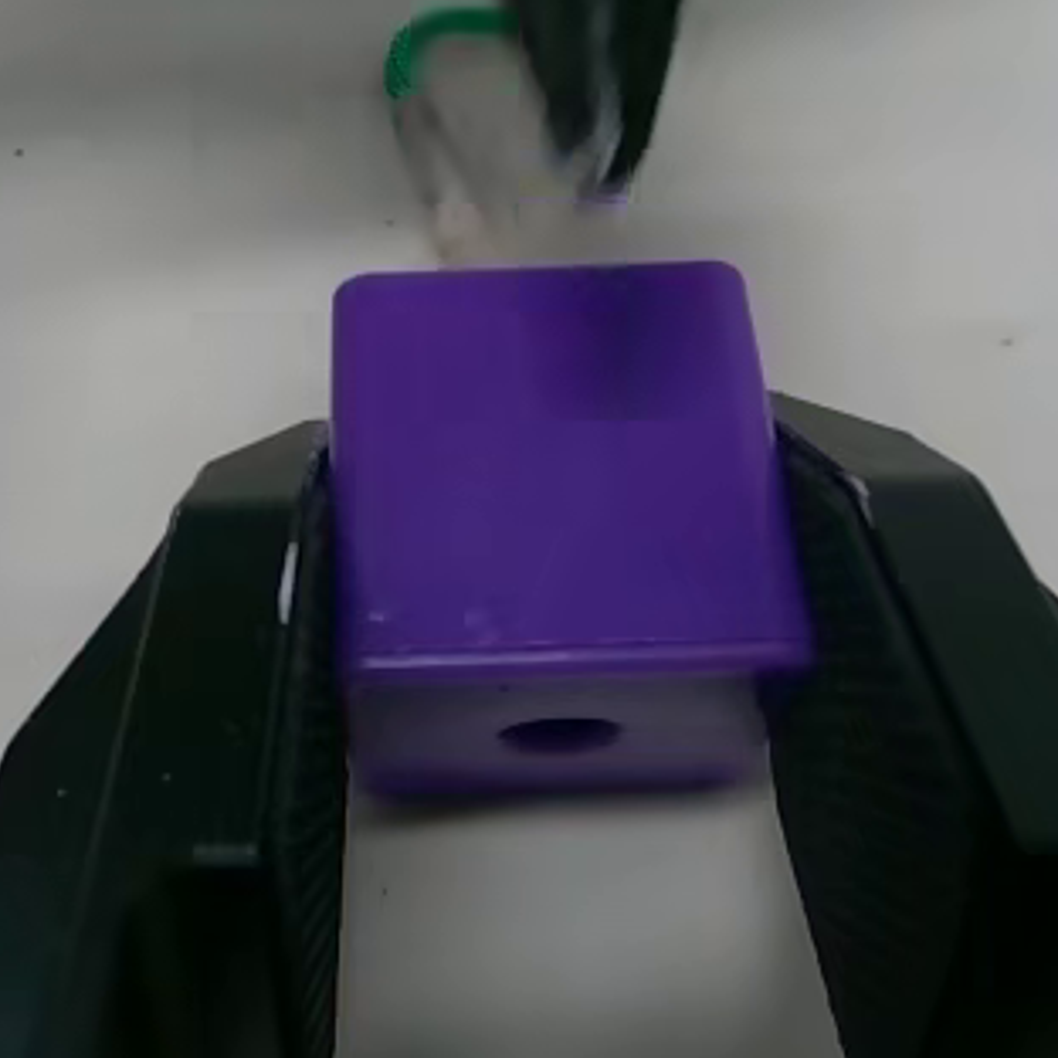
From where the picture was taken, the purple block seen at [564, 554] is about 3.1 inches away.
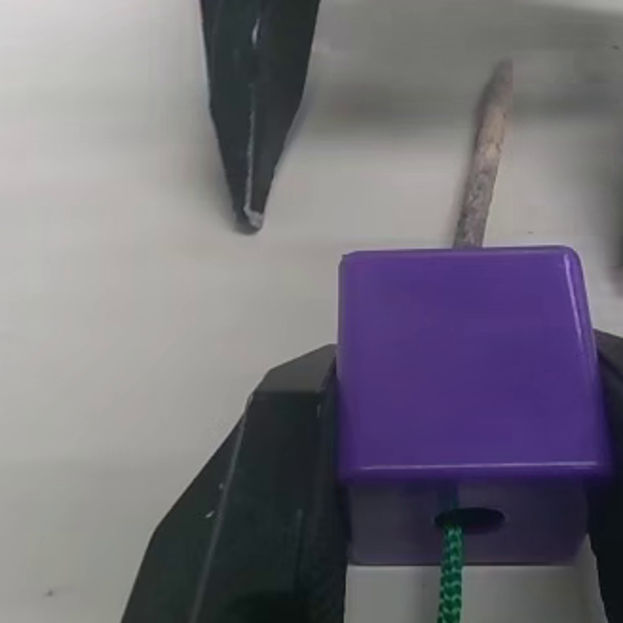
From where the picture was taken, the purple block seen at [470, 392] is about 3.1 inches away.
